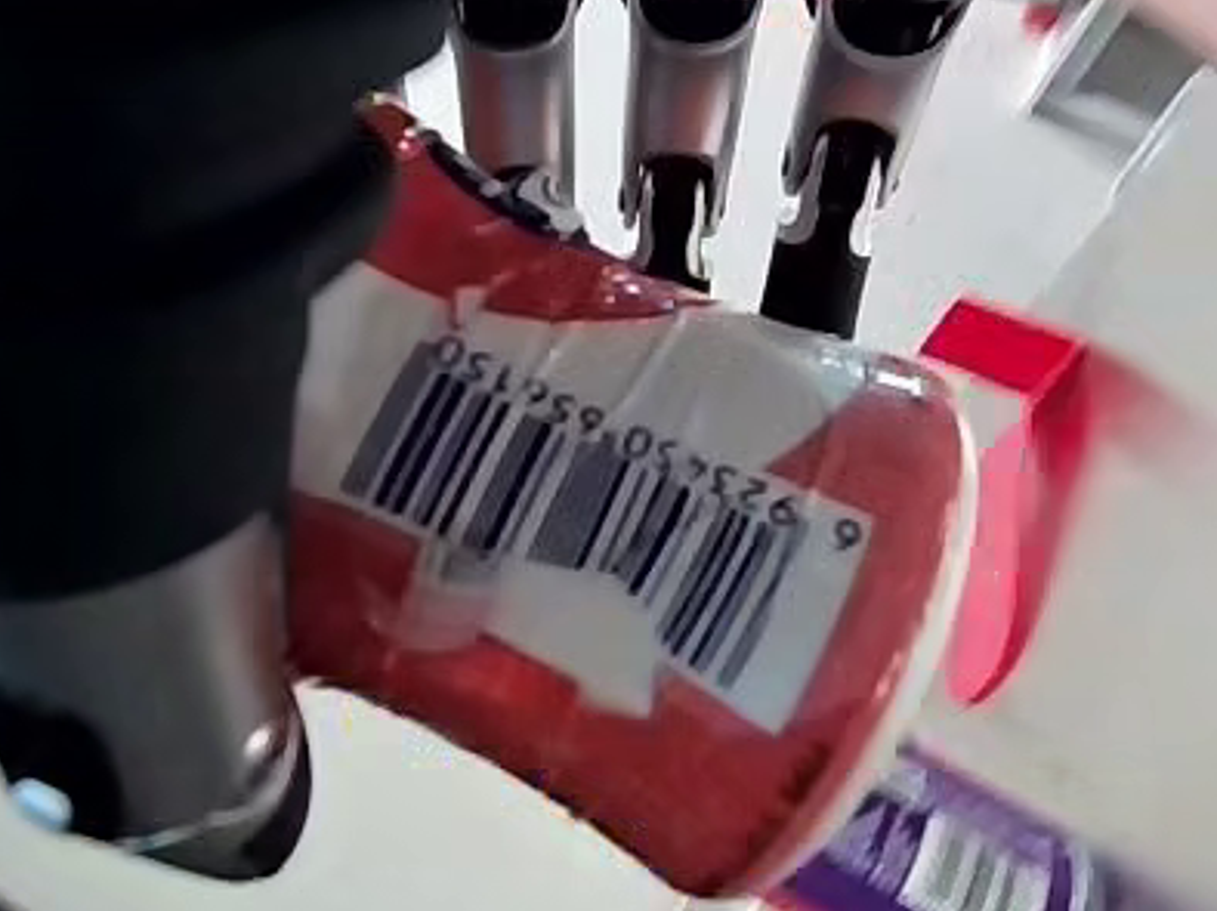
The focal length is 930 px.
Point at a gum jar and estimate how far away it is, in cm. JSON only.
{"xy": [613, 572], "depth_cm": 9.3}
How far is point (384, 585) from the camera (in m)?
0.10
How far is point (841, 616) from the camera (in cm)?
8.8
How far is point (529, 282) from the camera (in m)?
0.10
